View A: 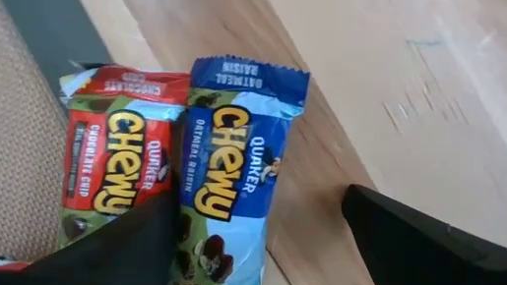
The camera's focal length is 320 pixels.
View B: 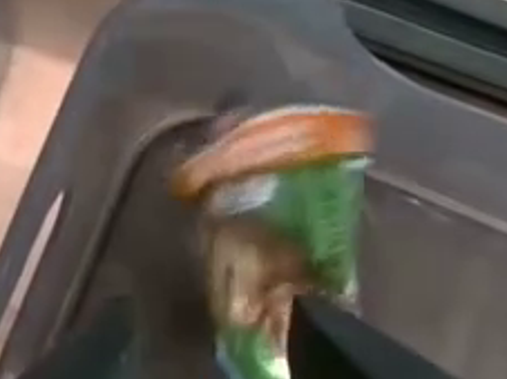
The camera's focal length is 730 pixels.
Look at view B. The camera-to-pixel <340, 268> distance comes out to 14.3 cm.
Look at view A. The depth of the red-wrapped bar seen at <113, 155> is 8.2 cm.
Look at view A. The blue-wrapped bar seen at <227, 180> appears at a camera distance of 8.4 cm.
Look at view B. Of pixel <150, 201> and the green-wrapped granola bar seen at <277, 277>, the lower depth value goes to the green-wrapped granola bar seen at <277, 277>.
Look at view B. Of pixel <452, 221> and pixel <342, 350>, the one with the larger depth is pixel <452, 221>.
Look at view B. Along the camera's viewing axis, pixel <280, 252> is 13.9 cm out.
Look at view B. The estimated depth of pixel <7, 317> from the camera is 16.7 cm.
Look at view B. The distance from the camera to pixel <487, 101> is 18.3 cm.
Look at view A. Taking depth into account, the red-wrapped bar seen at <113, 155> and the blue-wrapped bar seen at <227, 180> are 3.1 cm apart.
